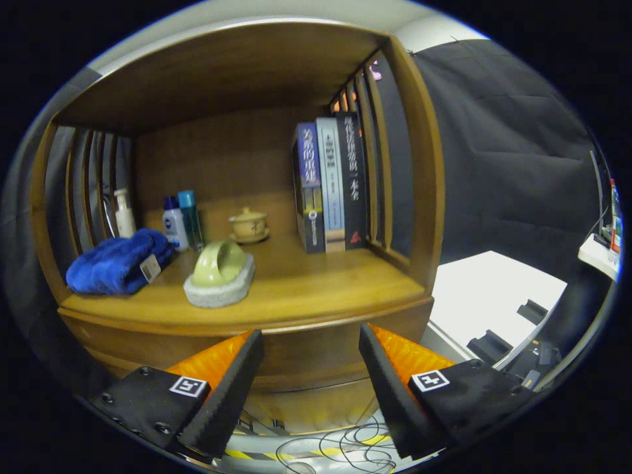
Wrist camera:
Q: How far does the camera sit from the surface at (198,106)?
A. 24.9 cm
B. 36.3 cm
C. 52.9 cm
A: B.
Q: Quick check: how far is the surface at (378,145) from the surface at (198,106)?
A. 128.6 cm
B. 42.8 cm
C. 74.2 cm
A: B.
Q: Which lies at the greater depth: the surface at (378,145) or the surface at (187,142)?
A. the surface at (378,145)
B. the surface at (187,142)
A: B.
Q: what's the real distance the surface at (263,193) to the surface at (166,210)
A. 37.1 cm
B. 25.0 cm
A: B.
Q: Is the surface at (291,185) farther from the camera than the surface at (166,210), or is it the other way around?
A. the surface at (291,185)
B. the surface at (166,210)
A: A.
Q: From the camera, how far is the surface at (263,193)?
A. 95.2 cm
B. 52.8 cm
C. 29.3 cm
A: B.
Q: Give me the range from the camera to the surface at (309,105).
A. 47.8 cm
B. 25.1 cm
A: A.
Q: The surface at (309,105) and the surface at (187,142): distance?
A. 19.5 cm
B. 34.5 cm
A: B.
